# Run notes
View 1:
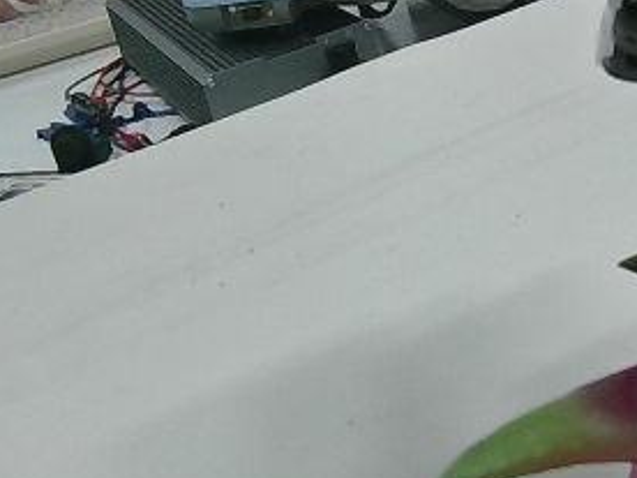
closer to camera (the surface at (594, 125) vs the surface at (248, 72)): the surface at (594, 125)
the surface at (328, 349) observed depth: 366 millimeters
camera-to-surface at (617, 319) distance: 346 millimeters
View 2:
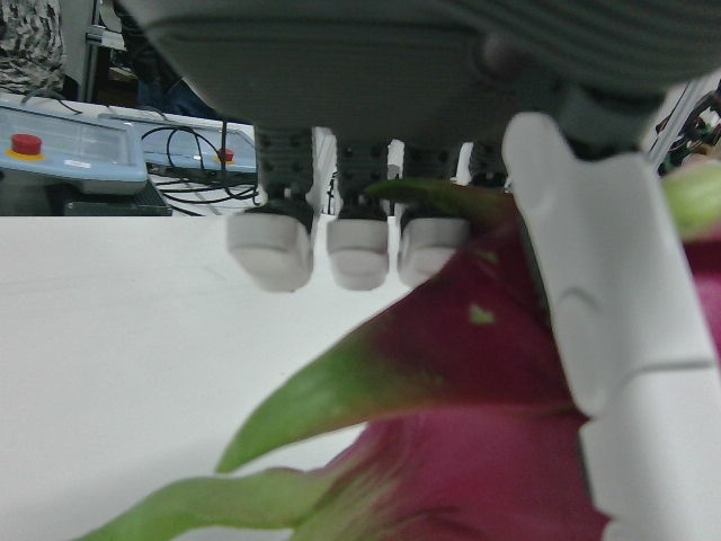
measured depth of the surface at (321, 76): 83 millimeters
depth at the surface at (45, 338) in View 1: 410 millimeters
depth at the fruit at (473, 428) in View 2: 112 millimeters
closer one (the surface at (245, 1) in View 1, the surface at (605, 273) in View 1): the surface at (605, 273) in View 1
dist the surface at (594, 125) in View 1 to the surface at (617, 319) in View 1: 139 millimeters
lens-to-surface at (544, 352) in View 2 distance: 99 millimeters
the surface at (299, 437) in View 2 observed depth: 115 millimeters
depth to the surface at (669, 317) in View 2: 67 millimeters
